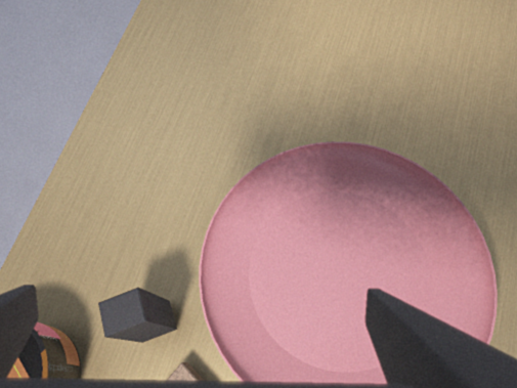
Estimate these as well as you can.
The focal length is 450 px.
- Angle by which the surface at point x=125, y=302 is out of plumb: 90 degrees
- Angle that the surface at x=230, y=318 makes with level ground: 27 degrees
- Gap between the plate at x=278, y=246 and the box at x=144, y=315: 0.025 metres
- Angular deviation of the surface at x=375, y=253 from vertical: 90 degrees
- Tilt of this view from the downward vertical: 21 degrees
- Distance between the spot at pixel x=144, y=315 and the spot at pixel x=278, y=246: 0.106 metres
